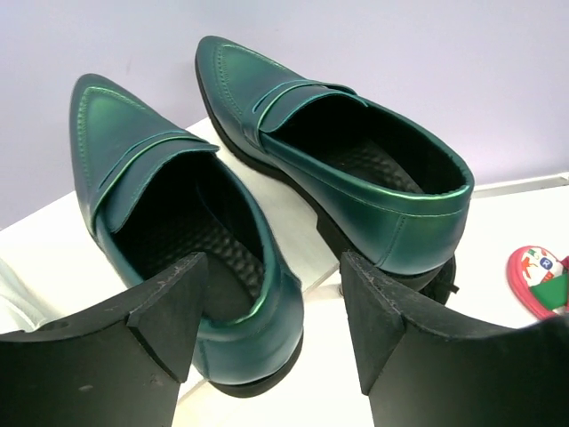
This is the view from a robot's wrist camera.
Report the distance the loafer at (x=268, y=124) lies ahead of the fingertips along the gripper's heading.
A. 445 mm
B. 286 mm
C. 183 mm
D. 118 mm

D. 118 mm

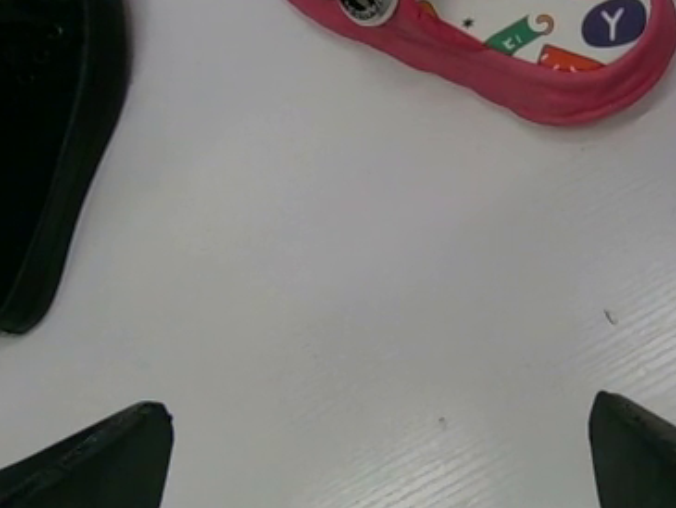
Report the distance the black shoe at (x=19, y=115) lies ahead of the fingertips along the gripper's heading.
A. 421 mm
B. 273 mm

B. 273 mm

